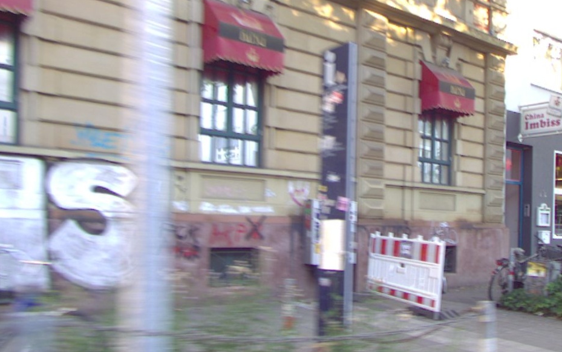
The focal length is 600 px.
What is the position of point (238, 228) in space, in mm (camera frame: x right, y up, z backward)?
(-629, -760, -9064)

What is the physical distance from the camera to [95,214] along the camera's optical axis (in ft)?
25.9

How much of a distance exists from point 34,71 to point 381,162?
5782 mm

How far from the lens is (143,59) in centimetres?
229

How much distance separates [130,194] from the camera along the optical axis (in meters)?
8.22

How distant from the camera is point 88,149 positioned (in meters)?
7.94

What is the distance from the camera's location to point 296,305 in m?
4.84

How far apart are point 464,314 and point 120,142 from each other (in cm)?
529

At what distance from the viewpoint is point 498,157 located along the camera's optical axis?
13.0 metres

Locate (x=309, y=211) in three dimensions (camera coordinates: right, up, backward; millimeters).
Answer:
(469, -564, -9723)

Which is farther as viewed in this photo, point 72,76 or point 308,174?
point 308,174

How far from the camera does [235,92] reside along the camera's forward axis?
30.9ft

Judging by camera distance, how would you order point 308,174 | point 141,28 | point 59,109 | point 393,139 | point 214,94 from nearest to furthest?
1. point 141,28
2. point 59,109
3. point 214,94
4. point 308,174
5. point 393,139

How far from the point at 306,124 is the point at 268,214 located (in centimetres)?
160

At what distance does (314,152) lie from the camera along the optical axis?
400 inches

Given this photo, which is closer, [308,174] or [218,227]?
[218,227]

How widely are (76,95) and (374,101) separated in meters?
5.18

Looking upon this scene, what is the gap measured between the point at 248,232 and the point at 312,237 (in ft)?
3.67

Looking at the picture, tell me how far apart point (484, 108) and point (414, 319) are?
21.7 feet

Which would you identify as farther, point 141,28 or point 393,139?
point 393,139

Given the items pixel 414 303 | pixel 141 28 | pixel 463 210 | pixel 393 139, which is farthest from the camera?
pixel 463 210

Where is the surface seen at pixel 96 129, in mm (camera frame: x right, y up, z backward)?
(-2347, 550, -8006)

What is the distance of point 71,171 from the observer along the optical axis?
7857 millimetres
